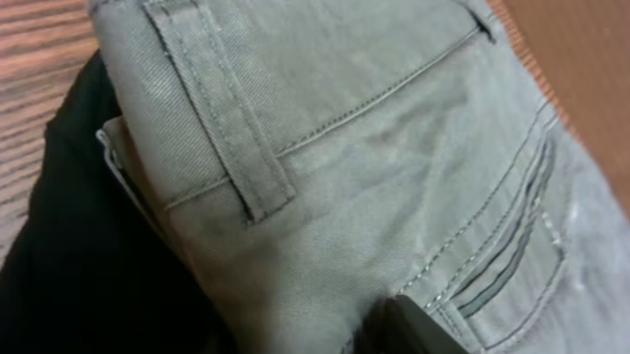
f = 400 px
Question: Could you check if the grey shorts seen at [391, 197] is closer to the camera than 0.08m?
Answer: no

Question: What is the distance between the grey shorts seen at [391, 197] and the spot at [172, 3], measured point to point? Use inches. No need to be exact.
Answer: around 3in

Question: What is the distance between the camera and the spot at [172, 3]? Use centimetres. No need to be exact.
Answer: around 9cm

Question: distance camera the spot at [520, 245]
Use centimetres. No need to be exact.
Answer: around 15cm

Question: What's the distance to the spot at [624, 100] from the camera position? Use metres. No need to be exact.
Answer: around 0.29m

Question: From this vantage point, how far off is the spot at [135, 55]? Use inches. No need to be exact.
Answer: around 3in

